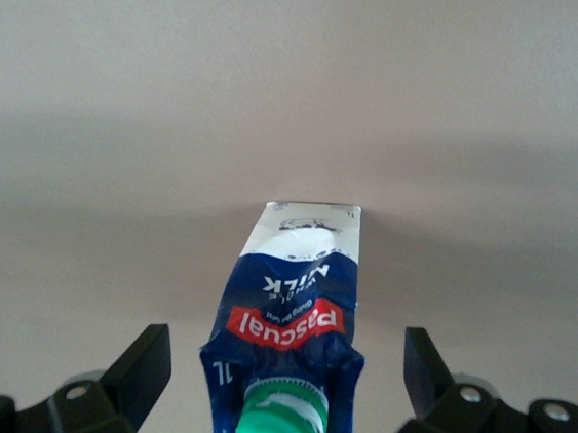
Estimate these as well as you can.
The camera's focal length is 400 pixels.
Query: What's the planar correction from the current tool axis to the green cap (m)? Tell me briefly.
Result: It needs 0.001 meters left and 0.013 meters down.
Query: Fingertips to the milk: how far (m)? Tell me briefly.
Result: 0.007 meters in a straight line.
